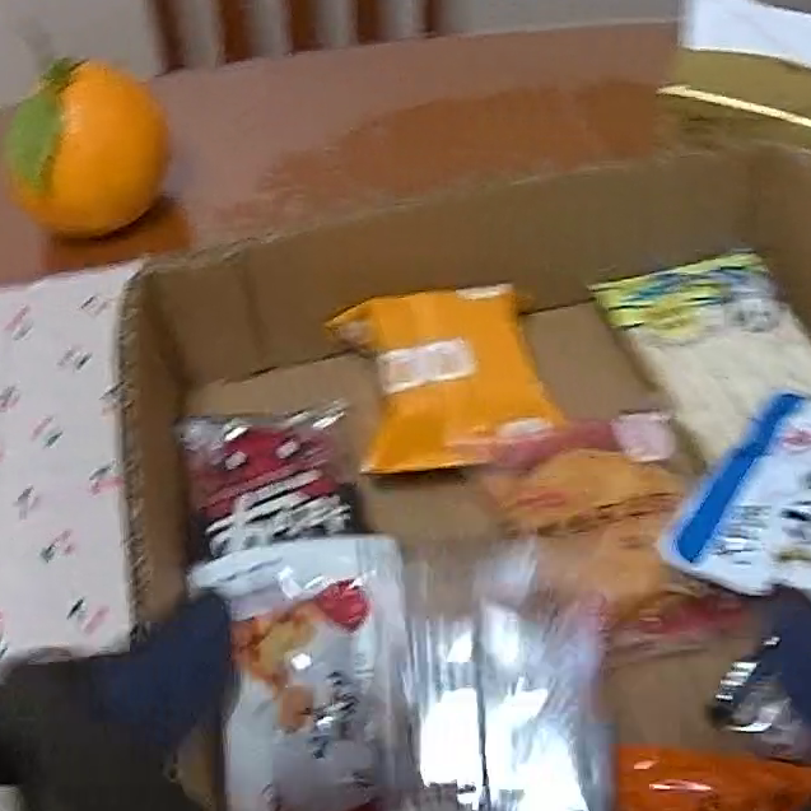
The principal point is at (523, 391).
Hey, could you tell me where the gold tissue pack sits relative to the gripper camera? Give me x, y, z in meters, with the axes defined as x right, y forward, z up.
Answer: (0.136, 0.397, 0.120)
